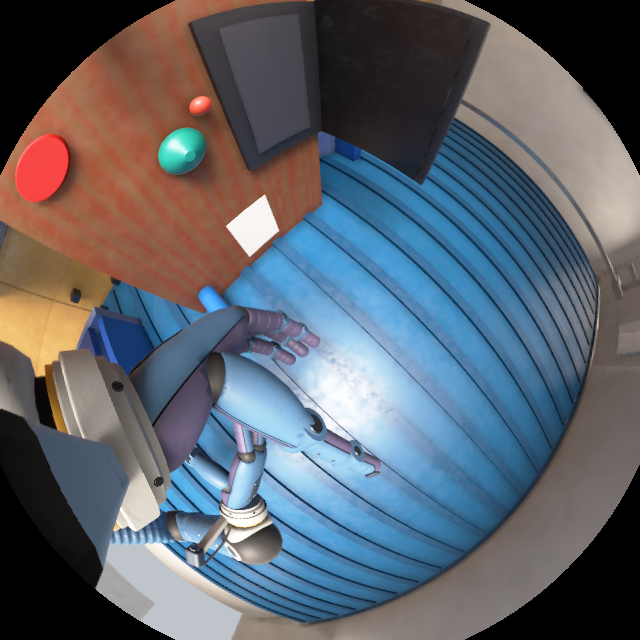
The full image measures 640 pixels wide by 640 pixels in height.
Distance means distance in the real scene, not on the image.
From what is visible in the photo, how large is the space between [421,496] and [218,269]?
1254 mm

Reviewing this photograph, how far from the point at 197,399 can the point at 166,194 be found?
20.16 inches

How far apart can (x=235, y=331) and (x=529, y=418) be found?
55.28 inches

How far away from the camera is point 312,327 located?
78.7cm

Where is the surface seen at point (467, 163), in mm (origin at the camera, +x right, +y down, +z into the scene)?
(1035, -1098, 934)

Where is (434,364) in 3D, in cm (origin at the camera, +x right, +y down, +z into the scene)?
(45.3, 17.6, 74.0)

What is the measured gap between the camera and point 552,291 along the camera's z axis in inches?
29.64

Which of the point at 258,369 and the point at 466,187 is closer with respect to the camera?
the point at 258,369

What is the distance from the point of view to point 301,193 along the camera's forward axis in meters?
0.71

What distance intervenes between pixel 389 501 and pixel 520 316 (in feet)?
3.60

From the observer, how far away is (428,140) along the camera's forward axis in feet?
0.96

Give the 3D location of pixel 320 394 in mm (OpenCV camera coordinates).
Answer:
(2, 273, 743)

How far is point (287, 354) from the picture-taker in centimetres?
22.3

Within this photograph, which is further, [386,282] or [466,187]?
[466,187]

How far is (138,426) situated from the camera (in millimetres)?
37

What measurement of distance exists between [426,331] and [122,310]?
1.58 metres

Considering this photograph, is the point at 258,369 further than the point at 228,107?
No

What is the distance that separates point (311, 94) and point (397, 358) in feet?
2.93

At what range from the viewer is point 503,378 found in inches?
27.76

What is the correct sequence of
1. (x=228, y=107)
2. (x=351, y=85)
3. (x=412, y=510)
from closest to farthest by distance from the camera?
(x=228, y=107), (x=351, y=85), (x=412, y=510)

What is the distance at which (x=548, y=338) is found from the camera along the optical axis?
0.69m

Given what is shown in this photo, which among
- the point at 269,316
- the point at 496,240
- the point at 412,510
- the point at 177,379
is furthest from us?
the point at 496,240

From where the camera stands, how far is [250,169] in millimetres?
443
